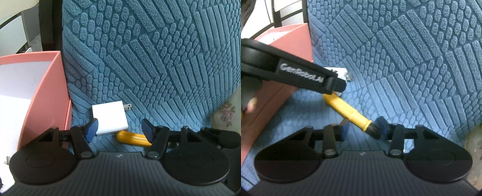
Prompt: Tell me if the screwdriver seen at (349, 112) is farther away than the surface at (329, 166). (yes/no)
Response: Yes

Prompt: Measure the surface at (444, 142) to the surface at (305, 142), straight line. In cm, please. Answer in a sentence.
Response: The segment joining the surface at (444, 142) and the surface at (305, 142) has a length of 9.4 cm.

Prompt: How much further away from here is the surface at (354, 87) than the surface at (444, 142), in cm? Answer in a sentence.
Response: Subtracting the depth of the surface at (444, 142) from that of the surface at (354, 87) gives 12.2 cm.

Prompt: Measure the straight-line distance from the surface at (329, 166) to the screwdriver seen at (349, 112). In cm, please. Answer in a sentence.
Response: Measured in 3D, the distance from the surface at (329, 166) to the screwdriver seen at (349, 112) is 10.0 cm.

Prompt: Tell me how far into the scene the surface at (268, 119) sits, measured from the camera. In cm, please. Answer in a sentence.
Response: The distance between the lens and the surface at (268, 119) is 13.6 cm.

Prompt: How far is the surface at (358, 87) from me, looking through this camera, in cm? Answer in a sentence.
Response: The surface at (358, 87) sits 17.3 cm from the camera.

